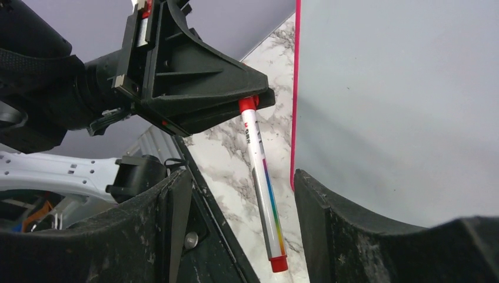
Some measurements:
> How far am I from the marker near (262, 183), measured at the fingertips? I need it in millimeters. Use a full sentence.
The separation between the fingertips and the marker near (262, 183) measures 12 mm.
